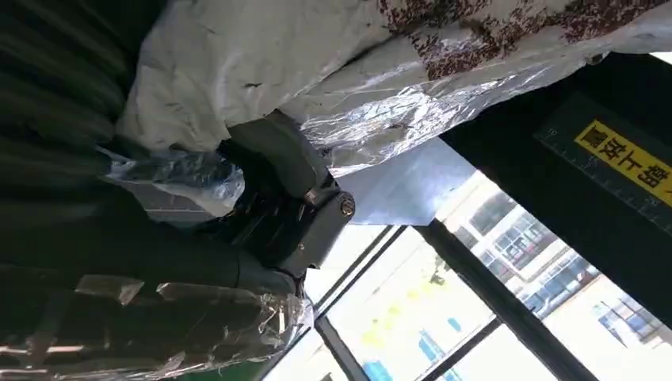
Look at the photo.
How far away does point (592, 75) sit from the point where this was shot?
approx. 28.0 cm
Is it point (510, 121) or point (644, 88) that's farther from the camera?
point (510, 121)
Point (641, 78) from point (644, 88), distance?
approx. 0.8 cm
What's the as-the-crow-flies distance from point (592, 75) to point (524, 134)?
approx. 6.7 cm
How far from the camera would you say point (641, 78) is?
approx. 26.2 cm
